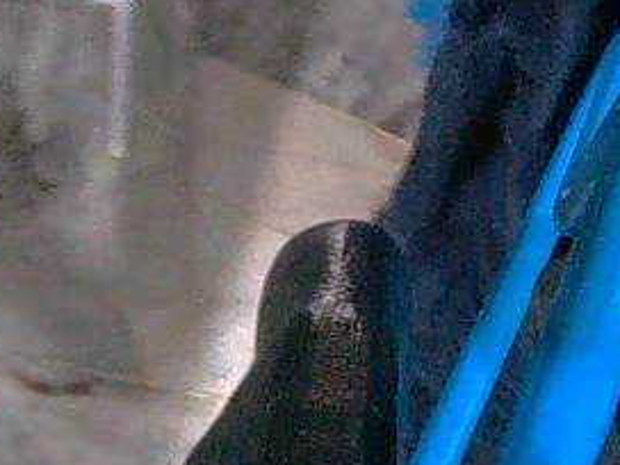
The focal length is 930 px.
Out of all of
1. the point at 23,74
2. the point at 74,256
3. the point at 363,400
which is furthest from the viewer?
the point at 23,74

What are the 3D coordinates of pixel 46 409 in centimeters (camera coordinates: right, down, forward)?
(-26.0, 17.7, 94.9)

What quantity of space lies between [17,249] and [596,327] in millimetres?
1052

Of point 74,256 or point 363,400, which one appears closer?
point 363,400

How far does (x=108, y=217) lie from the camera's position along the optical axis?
108.7 centimetres

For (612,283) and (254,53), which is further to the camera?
(254,53)

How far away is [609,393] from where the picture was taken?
67 mm

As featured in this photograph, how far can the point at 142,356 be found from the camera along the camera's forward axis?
0.98m

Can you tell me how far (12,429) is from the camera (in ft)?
3.07

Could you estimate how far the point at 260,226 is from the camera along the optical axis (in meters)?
1.07

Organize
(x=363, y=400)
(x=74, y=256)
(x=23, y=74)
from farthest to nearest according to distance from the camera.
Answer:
(x=23, y=74), (x=74, y=256), (x=363, y=400)

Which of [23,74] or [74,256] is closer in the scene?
[74,256]

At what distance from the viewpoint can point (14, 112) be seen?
118.8 cm

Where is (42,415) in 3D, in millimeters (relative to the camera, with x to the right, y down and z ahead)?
(-263, 182, 944)

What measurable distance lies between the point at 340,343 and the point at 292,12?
1.27 meters

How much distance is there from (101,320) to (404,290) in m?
0.96

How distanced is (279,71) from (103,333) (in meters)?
0.43

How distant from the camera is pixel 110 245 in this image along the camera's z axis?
1.06 m

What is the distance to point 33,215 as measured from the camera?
1090mm

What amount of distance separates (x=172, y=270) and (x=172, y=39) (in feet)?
1.25

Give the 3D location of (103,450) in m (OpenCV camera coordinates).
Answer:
(-0.198, 0.212, 0.921)

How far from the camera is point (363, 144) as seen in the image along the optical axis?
1.16 meters

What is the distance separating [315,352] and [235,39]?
1.24 meters
